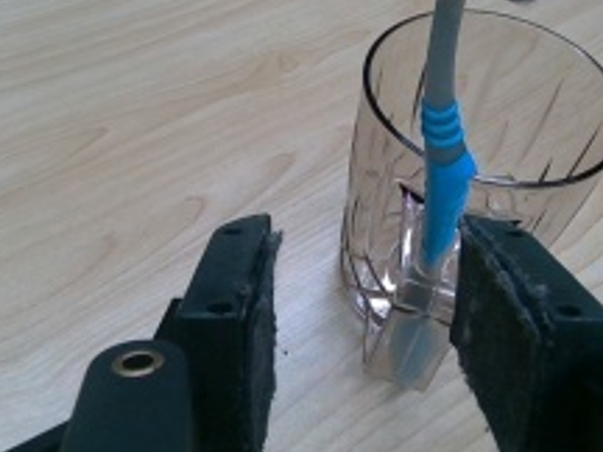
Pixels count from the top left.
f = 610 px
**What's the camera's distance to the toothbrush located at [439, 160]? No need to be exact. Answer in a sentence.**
Its depth is about 14 centimetres.

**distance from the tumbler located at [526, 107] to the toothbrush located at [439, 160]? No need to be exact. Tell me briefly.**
Around 10 centimetres, point to point.

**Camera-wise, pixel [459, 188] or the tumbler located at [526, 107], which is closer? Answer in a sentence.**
I'd say pixel [459, 188].

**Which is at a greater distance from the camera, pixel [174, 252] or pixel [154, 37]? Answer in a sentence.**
It would be pixel [154, 37].

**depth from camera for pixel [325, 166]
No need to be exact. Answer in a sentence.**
Its depth is about 29 centimetres.

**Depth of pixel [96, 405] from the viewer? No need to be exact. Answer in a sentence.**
The depth is 6 centimetres.

